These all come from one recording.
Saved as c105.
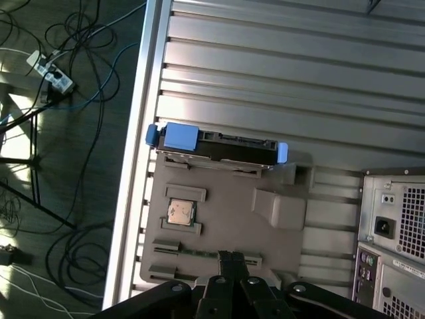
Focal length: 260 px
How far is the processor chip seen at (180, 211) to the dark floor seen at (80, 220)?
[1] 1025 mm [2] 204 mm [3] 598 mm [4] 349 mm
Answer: 1
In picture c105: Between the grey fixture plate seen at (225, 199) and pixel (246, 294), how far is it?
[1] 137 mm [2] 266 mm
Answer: 2
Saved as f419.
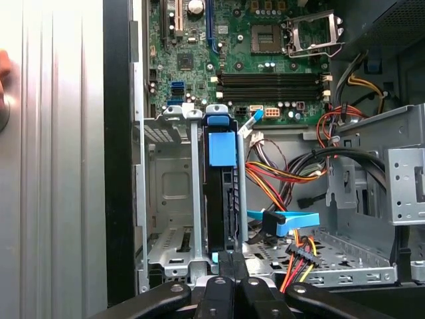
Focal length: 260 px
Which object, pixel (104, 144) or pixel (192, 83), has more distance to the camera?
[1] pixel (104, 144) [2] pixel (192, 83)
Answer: 2
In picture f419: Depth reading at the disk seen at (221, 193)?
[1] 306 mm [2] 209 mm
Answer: 2
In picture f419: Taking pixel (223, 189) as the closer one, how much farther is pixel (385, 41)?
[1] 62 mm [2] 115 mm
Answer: 2
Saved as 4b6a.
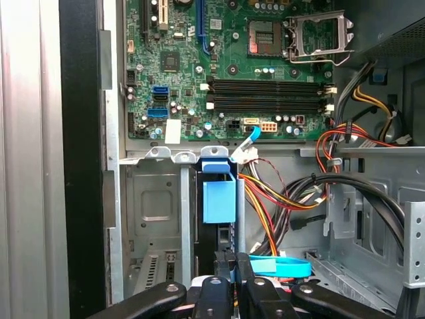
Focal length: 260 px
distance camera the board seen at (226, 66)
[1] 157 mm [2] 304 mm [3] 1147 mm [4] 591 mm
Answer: 2
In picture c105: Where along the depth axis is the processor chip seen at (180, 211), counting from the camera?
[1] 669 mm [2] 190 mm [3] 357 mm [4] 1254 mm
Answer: 3
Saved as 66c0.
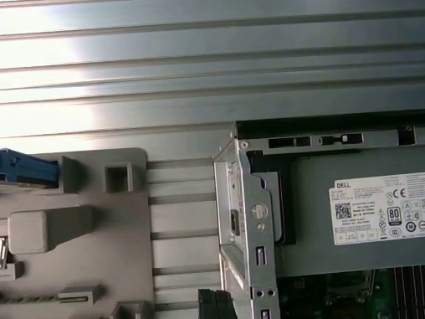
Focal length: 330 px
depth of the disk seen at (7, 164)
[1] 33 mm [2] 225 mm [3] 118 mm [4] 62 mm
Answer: 2
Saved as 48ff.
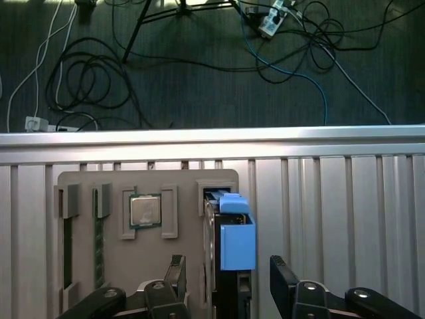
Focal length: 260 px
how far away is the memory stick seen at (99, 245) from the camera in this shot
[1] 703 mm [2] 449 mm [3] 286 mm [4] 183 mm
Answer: 3
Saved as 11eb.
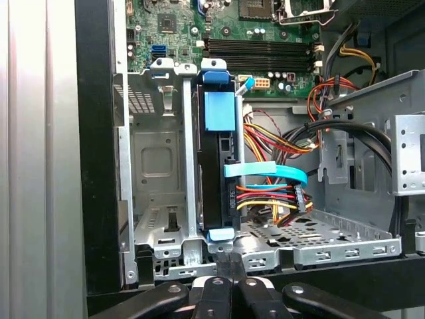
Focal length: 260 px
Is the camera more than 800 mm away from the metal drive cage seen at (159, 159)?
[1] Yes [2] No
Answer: 2
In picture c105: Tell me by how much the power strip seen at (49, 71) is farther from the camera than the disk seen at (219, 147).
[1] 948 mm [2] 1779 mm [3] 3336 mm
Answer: 1
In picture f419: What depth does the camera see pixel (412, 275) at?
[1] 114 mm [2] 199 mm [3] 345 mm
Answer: 2
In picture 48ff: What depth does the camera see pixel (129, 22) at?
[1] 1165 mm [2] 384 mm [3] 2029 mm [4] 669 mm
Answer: 1
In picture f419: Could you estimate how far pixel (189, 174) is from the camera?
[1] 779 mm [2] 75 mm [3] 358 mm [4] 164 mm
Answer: 3
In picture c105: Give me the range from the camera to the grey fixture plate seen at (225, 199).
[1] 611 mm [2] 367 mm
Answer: 2
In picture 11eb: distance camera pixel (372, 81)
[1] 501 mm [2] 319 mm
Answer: 2
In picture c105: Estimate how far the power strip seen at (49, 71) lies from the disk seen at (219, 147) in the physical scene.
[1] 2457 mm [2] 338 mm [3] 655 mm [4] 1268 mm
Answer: 4
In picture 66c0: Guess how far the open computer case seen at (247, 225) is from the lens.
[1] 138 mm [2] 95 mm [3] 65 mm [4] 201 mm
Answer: 4
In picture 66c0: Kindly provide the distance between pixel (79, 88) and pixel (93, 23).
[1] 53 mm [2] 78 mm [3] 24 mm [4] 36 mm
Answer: 2
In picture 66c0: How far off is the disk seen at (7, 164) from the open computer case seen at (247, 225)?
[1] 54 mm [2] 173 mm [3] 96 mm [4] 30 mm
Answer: 2
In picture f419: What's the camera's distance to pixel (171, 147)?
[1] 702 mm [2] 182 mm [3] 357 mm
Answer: 3
